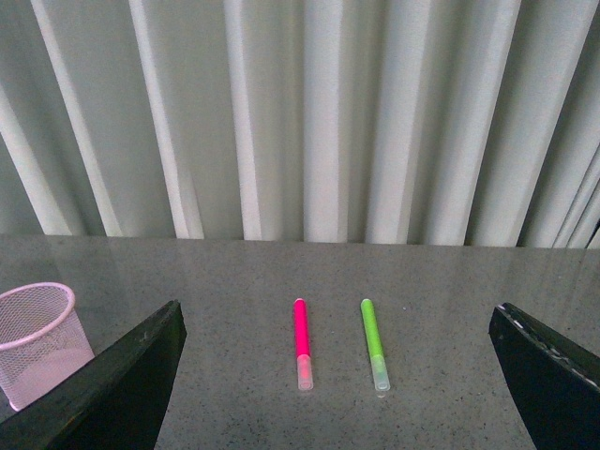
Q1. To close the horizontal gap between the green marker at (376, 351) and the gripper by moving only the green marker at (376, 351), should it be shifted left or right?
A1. left

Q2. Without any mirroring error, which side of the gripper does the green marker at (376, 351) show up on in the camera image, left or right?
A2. right

